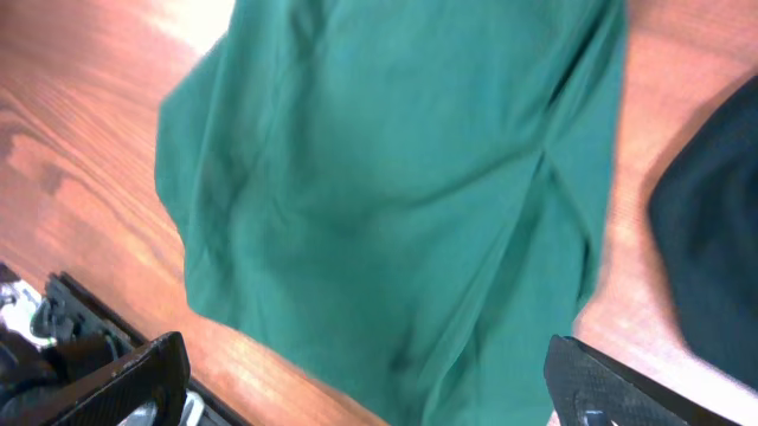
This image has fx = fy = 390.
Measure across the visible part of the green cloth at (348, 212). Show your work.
Actual size: about 45.6 cm
Endpoints: (169, 212), (604, 212)
Size in pixels = 604 - 169 = 435 px
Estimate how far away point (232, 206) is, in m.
0.43
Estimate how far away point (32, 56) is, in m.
0.55
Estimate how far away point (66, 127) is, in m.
0.53
